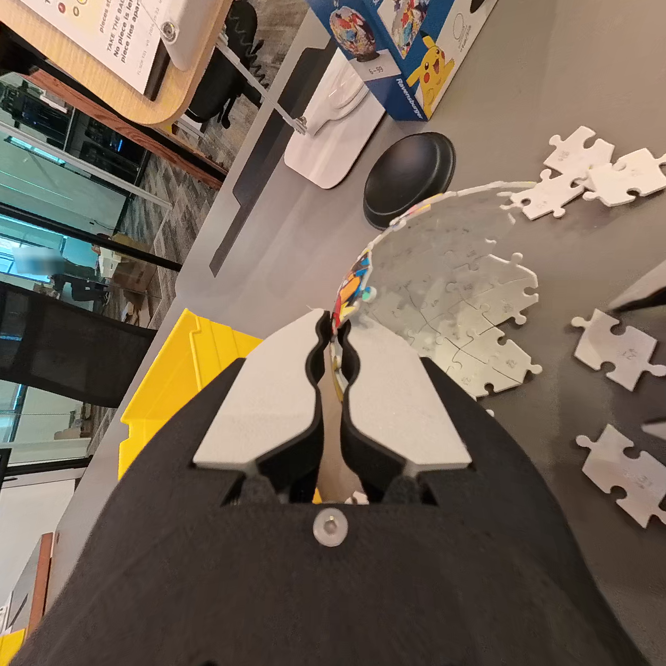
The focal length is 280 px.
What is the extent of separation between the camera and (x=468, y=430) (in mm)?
70

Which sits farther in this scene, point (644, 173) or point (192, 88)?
point (192, 88)

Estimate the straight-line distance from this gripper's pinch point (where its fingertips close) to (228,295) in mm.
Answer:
365

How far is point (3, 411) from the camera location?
3788 mm

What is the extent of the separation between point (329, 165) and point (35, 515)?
5418mm

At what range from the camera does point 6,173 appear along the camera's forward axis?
4052mm

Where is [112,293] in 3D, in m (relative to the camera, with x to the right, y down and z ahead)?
(-3.474, -0.626, 4.403)

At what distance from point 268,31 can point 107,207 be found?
168.38 inches

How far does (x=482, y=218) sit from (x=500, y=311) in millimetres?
64

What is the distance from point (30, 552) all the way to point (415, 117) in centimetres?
537.1

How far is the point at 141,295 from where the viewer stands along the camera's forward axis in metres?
3.660

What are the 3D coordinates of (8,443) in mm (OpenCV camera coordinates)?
(-4161, 1423, 3586)

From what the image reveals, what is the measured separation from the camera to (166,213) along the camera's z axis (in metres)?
3.629

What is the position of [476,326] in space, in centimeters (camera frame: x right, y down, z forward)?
(9.6, -0.5, 18.6)

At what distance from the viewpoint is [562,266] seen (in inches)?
6.54

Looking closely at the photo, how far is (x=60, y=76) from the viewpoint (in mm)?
1258

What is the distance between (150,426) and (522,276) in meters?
0.452

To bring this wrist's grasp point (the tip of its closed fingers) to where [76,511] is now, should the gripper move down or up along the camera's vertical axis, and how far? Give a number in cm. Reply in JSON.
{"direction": "down", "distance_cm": 59.7}

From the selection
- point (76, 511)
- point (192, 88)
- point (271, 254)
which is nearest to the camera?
point (192, 88)

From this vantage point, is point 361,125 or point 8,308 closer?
point 361,125

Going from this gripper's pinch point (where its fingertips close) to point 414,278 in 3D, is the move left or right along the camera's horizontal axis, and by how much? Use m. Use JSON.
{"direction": "right", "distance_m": 0.053}

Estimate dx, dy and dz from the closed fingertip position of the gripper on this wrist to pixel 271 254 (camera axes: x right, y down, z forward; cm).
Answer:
(-8.7, -10.1, 25.2)

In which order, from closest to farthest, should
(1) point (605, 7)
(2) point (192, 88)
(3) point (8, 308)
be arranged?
(1) point (605, 7), (2) point (192, 88), (3) point (8, 308)

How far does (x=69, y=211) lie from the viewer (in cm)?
458.5

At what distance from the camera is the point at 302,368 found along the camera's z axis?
0.295 ft

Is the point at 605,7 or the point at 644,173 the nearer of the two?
the point at 644,173

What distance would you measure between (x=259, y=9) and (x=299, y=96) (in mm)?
3558
